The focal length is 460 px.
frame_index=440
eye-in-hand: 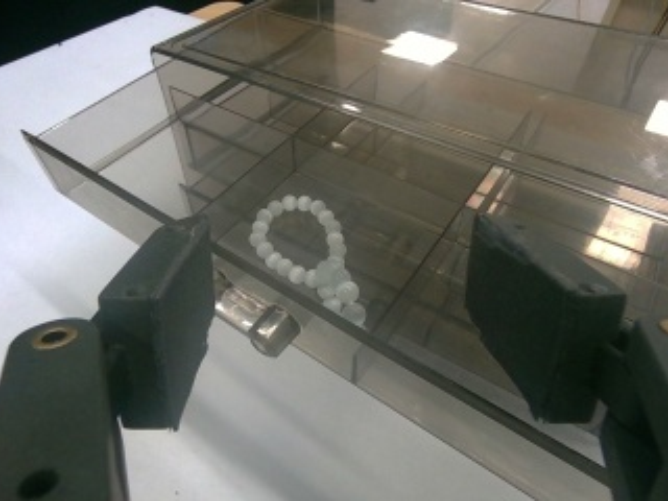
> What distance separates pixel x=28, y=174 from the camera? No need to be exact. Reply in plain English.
The depth is 30 cm.
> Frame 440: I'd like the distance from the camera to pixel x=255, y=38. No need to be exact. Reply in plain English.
It's roughly 21 cm from the lens.
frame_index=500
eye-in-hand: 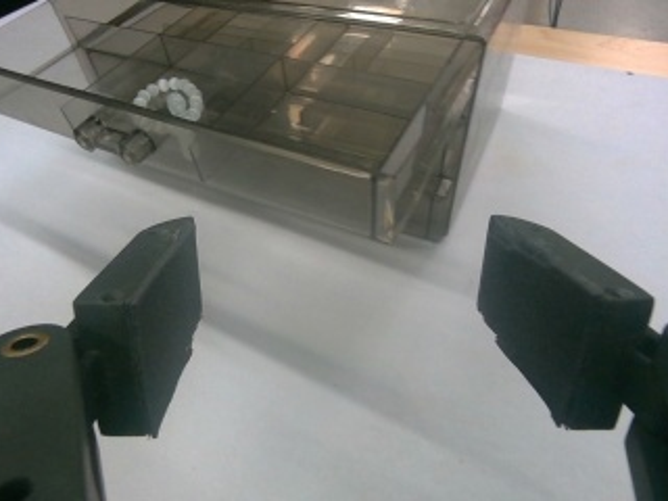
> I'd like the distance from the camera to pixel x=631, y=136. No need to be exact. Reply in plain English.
Depth: 29 cm.
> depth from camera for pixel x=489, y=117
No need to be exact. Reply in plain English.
It's 26 cm away.
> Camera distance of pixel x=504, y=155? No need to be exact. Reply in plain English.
Depth: 29 cm.
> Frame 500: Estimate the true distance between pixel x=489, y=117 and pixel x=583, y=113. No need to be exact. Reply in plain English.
Around 10 cm.
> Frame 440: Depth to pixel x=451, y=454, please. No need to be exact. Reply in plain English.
It's roughly 19 cm from the lens.
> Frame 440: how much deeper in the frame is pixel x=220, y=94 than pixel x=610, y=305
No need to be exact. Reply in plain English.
About 13 cm further away.
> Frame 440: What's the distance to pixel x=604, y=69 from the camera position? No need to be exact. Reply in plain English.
About 19 cm from the camera.
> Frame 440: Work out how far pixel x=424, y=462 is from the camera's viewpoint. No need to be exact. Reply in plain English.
Looks like 18 cm.
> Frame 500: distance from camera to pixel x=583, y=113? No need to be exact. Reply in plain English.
The depth is 31 cm.
